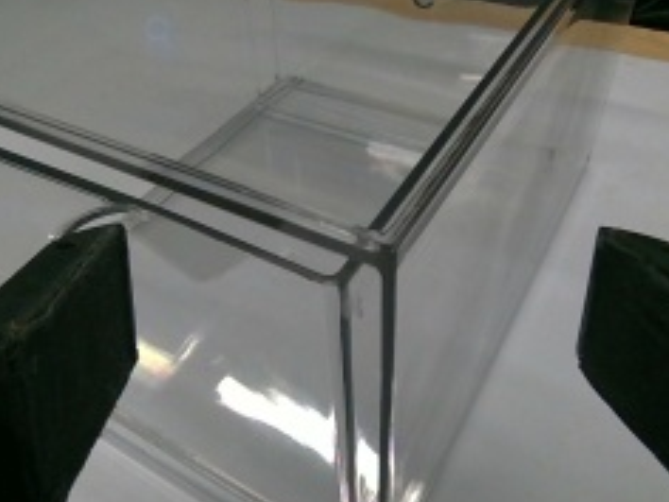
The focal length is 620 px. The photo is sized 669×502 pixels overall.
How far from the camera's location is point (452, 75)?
0.888ft

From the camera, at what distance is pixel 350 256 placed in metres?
0.073

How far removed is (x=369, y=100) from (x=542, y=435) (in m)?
0.179

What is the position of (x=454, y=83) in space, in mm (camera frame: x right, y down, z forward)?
(53, -74, 271)

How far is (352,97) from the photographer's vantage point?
30.0 cm

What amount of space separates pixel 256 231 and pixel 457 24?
20.8 cm

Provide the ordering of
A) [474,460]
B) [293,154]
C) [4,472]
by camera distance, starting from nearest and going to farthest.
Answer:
[4,472] < [474,460] < [293,154]

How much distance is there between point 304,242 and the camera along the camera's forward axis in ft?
0.246

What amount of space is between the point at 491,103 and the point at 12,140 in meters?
0.066

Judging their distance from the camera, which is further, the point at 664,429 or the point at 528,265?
the point at 528,265

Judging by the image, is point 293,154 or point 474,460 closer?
point 474,460

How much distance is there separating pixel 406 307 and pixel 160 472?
0.120 metres

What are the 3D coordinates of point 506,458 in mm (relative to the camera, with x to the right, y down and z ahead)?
(47, 56, 171)

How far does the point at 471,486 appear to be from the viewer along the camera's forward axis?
16.5 cm

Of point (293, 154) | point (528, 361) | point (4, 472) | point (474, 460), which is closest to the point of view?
point (4, 472)

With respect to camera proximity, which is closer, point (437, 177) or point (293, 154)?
point (437, 177)

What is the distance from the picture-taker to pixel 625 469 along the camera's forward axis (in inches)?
6.60

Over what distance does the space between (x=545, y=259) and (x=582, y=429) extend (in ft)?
0.216

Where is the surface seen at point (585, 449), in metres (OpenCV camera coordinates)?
(0.068, 0.054, 0.172)

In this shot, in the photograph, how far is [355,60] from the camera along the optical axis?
0.291 metres

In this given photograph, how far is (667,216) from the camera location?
0.235 metres

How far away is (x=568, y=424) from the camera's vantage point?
6.98 inches
